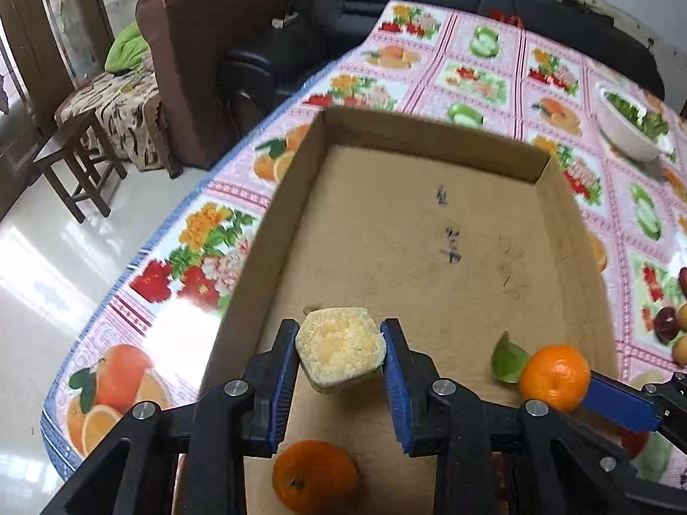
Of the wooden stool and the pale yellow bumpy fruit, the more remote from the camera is the wooden stool.
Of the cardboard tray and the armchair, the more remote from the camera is the armchair.
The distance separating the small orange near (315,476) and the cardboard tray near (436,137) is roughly 24 centimeters.
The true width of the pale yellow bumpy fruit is 3 centimeters.
